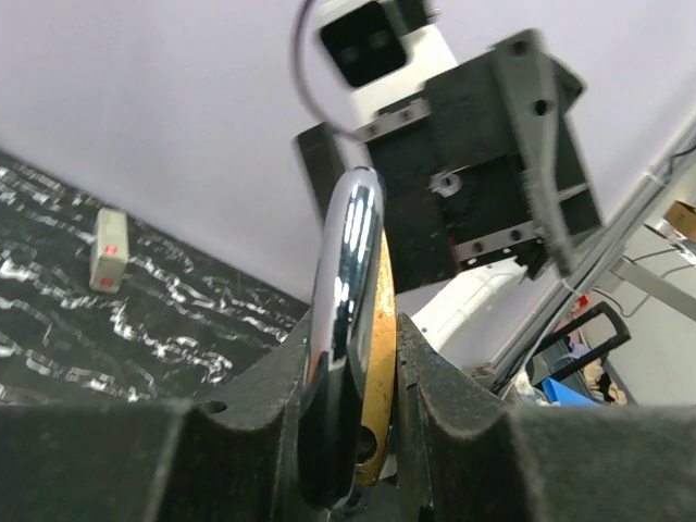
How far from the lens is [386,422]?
0.115m

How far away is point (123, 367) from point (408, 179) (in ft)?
1.432

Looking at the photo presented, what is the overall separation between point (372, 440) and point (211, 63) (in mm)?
719

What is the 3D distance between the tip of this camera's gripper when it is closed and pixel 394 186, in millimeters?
130

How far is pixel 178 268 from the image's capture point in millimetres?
741

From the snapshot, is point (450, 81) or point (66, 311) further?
point (66, 311)

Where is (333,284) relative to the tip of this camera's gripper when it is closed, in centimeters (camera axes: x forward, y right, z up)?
(-4.0, -0.7, 1.4)

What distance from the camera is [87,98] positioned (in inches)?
30.07

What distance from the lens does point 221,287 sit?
74.7cm

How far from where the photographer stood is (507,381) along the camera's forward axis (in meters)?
0.849

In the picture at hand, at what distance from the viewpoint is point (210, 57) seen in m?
0.708

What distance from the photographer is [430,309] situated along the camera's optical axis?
0.545 m

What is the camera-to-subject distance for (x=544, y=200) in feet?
0.567

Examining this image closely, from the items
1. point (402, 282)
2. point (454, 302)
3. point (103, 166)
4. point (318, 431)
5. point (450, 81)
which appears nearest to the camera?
point (318, 431)

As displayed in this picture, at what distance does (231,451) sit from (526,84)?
204mm

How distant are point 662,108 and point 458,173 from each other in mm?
599

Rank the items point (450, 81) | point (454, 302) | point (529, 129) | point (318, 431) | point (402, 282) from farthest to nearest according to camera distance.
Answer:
point (454, 302)
point (402, 282)
point (450, 81)
point (529, 129)
point (318, 431)

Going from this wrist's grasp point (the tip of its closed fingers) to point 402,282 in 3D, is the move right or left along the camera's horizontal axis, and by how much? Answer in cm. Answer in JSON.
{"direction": "right", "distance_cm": 2.6}

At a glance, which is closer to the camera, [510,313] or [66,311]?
[66,311]

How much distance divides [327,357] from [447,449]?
0.052m

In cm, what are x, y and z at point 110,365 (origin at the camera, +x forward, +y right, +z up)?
(53.5, -26.6, -11.8)

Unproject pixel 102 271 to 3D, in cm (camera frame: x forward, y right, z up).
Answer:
(61.3, -31.4, -1.3)

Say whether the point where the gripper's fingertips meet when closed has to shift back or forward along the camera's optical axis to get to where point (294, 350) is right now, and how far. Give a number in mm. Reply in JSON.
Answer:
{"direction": "back", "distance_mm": 44}

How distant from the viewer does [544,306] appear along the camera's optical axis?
2.624 feet

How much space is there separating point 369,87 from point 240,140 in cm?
52.9

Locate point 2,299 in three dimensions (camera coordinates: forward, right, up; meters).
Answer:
(0.544, -0.391, -0.044)

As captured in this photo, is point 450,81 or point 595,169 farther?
point 595,169
